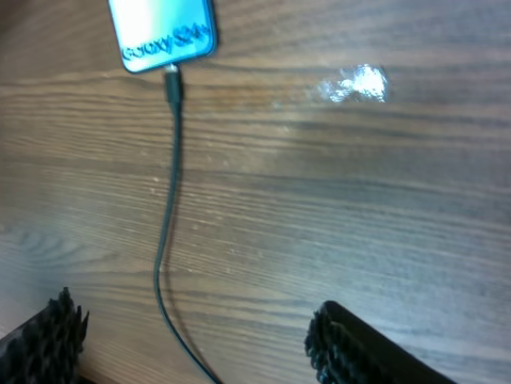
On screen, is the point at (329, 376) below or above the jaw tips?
Below

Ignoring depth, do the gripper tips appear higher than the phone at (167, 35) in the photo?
No

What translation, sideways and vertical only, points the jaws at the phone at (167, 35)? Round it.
Left: 3 cm, up: 7 cm

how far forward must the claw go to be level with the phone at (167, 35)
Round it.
17 cm

